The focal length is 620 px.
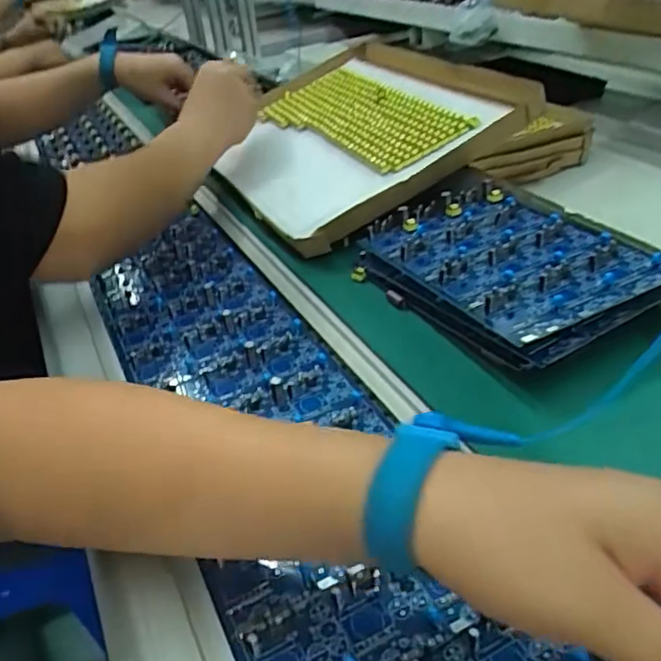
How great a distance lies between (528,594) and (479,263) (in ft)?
0.926

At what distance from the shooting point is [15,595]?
0.698m

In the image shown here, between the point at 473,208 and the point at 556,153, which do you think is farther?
the point at 556,153

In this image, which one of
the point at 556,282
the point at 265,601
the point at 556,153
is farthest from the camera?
the point at 556,153

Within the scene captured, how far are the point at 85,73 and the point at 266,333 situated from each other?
58.6 centimetres

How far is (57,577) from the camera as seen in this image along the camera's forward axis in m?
0.698

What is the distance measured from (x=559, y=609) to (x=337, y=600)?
132 millimetres

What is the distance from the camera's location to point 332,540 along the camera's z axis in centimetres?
25.1

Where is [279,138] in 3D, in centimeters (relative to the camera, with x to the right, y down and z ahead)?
(-6.0, -22.5, 72.6)

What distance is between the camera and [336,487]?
24.0cm

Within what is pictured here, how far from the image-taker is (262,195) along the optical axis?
2.148 ft

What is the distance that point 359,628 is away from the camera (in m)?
0.289

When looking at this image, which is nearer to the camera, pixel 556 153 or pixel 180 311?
pixel 180 311

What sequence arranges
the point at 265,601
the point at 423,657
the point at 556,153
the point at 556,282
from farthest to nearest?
the point at 556,153 → the point at 556,282 → the point at 265,601 → the point at 423,657

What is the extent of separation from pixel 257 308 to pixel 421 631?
290 mm

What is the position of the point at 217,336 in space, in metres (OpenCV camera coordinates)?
(-0.089, 0.004, 0.487)

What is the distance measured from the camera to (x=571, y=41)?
1.031m

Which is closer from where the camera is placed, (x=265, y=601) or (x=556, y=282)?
(x=265, y=601)

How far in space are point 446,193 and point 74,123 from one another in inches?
26.64

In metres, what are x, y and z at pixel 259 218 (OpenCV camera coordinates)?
(-0.068, -0.107, 0.593)

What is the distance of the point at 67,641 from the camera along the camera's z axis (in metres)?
1.076

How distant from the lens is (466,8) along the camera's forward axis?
45.12 inches

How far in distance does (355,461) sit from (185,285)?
1.173 feet
